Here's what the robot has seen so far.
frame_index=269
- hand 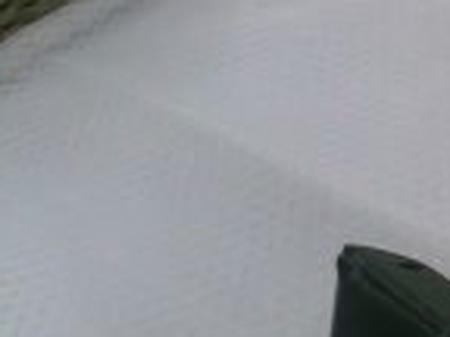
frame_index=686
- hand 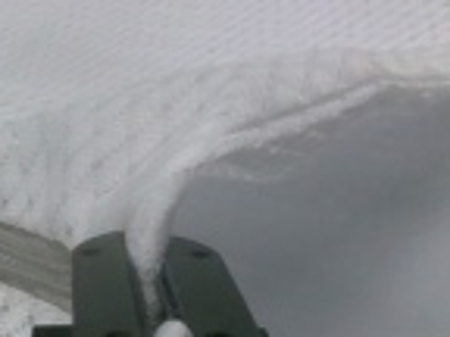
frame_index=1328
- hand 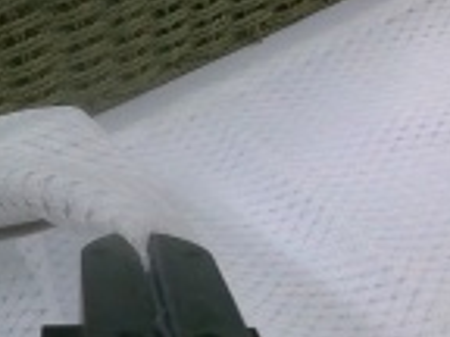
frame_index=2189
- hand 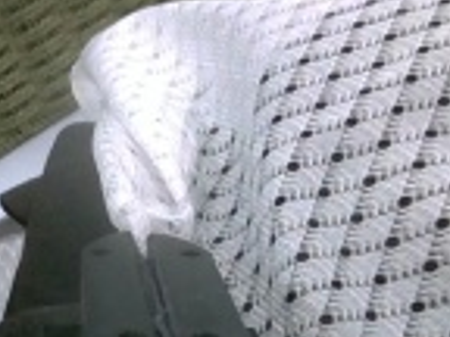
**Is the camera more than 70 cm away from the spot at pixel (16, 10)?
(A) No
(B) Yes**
A

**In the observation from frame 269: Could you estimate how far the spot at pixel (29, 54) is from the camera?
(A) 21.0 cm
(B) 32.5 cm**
B

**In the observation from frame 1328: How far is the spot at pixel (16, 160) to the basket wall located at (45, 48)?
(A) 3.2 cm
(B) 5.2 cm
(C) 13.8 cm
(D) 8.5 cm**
C

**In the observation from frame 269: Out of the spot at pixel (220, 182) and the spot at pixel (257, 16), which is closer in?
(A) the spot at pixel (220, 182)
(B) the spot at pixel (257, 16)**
A

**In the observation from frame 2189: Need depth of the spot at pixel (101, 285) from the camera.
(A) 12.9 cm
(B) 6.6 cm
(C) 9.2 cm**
C

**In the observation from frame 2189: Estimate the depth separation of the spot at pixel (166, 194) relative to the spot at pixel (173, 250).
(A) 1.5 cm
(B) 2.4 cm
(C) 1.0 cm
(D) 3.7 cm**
D

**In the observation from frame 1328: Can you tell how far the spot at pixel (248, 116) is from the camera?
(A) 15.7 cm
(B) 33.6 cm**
B

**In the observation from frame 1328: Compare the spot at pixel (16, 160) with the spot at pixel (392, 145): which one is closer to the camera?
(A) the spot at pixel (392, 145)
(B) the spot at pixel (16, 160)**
B

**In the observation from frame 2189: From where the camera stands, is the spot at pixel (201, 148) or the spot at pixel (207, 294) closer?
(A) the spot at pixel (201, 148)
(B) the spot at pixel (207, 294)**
B

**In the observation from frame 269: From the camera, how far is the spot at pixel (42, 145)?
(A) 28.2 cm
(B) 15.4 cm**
A

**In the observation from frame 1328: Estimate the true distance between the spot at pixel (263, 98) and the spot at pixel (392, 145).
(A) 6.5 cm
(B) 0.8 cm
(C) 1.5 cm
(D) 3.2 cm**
A

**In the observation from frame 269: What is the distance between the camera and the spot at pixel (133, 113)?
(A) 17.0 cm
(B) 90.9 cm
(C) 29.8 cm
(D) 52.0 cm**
C

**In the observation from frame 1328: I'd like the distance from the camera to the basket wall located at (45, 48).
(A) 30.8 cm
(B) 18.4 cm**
A

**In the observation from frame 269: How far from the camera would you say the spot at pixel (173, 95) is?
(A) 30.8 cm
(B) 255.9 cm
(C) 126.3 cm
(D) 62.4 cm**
A

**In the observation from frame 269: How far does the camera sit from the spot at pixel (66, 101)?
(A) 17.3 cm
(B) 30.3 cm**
B

